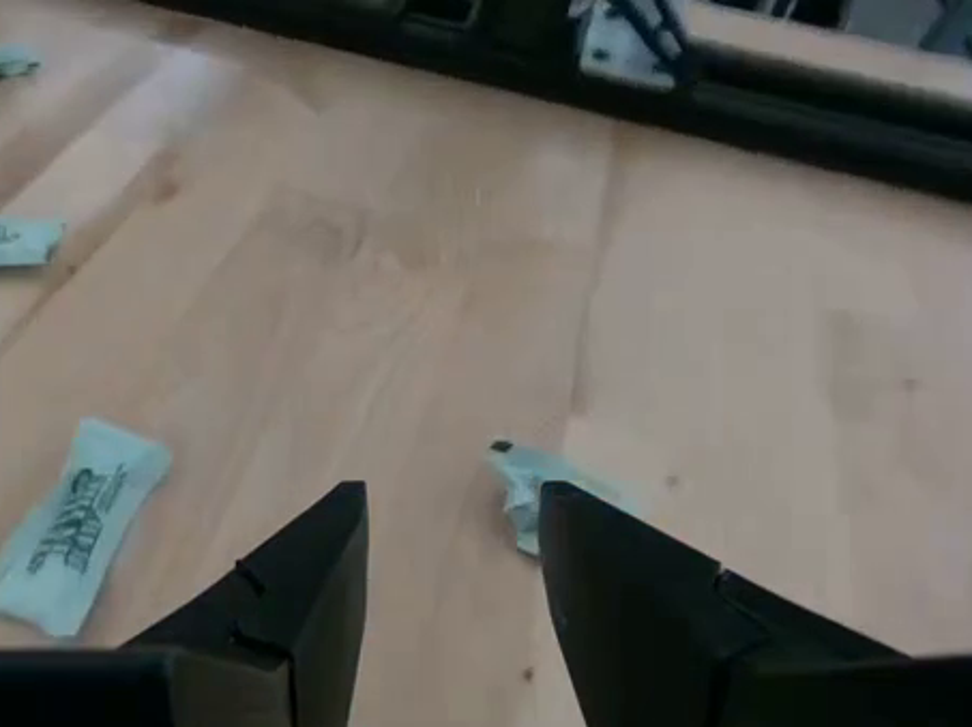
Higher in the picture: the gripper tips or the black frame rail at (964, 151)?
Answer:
the black frame rail at (964, 151)
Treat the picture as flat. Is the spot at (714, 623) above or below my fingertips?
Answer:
below
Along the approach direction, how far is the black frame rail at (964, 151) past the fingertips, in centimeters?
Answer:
roughly 27.3 cm
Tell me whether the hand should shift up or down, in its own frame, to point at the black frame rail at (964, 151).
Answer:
up
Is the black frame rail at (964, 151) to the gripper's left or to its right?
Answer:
right
